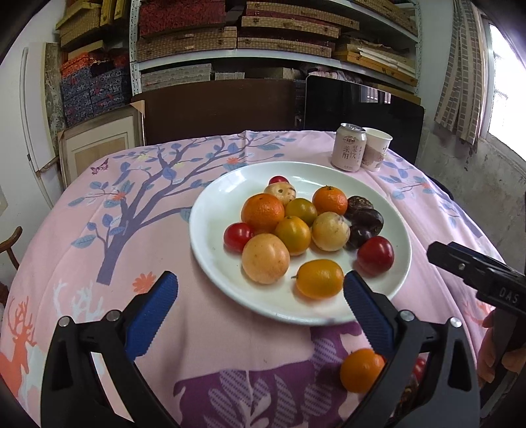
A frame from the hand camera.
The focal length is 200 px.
### which one closer to camera, the yellow-orange oval fruit at [320, 278] or the small orange fruit at [361, 370]? Return JSON.
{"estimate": "small orange fruit"}

### How wide is the pale yellow passion fruit at [265, 258] where the fingers would close on it? I need it in cm. Return JSON.
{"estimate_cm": 4.3}

### camera to the white plate distance pls
I need it in cm. Return JSON.
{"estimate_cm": 23.1}

### How far is the small orange fruit at [361, 370] to the yellow-orange oval fruit at [320, 278]? I need it in cm. Return JSON.
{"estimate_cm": 8.2}

